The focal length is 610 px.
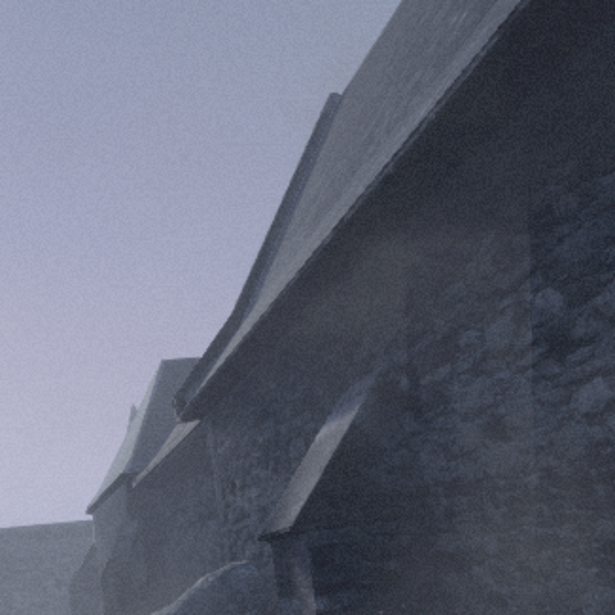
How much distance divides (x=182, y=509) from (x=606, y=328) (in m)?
10.7

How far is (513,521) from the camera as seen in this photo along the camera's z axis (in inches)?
154

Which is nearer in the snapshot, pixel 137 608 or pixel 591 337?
pixel 591 337

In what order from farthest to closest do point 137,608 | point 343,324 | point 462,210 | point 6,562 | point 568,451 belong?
point 6,562, point 137,608, point 343,324, point 462,210, point 568,451

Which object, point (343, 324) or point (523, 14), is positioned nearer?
point (523, 14)

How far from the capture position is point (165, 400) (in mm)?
19288

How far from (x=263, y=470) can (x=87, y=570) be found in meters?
16.6

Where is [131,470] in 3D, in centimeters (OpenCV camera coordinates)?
(-487, 449, 1576)

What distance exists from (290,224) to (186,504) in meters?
6.13

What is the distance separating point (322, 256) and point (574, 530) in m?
2.63

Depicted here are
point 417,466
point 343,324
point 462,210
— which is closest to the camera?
point 462,210

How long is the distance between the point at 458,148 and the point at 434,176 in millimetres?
291

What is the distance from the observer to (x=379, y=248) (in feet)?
17.0

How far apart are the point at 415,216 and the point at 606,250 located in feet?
5.13

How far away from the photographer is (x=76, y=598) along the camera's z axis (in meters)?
19.8

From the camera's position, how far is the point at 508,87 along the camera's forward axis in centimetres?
386

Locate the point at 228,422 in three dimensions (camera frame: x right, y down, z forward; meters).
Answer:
(-1.14, 1.61, 8.22)

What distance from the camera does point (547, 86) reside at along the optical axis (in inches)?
151

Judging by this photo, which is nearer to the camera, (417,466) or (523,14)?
(523,14)

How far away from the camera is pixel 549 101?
150 inches

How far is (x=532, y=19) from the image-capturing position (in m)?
3.39

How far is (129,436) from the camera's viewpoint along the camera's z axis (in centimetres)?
1980

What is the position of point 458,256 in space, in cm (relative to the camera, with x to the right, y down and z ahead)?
(96, -32, 439)
